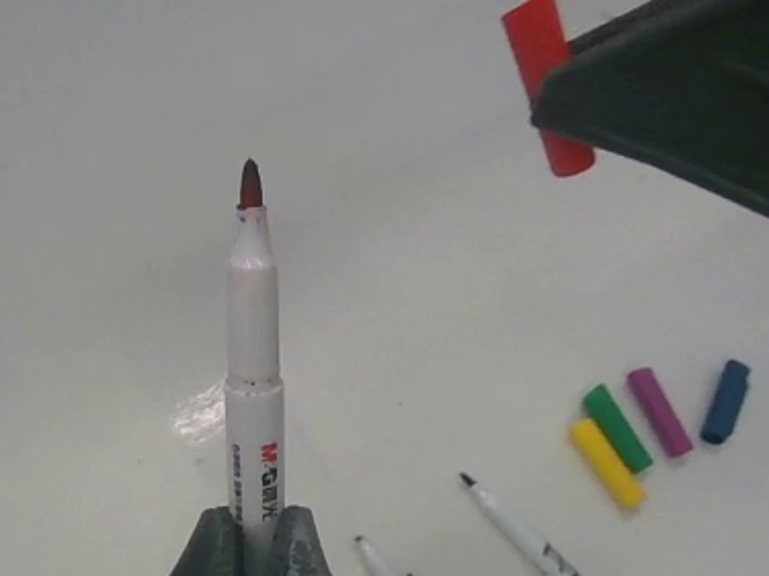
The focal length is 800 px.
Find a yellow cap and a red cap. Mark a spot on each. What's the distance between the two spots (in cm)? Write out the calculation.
Yellow cap: at (585, 435), depth ~ 34.1 cm
Red cap: at (534, 31), depth ~ 17.2 cm
Offset across the image ~ 12.0 cm
Depth offset = 34.1 - 17.2 = 16.9 cm
Straight-line distance = sqrt(offset across the image**2 + depth offset**2) = sqrt(12.0**2 + 16.9**2) = 20.7 cm
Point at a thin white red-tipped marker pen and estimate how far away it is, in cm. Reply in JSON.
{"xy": [251, 394], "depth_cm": 12.7}
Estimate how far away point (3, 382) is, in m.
0.323
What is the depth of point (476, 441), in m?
0.341
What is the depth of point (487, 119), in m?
0.419
